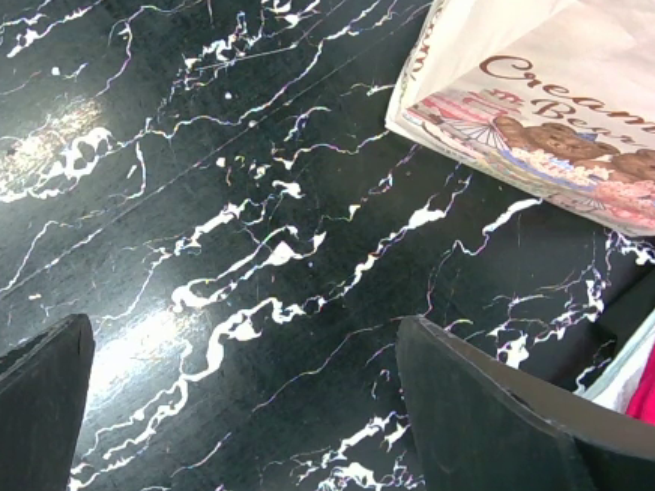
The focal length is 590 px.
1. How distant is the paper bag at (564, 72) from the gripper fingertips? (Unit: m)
Approximately 0.185m.
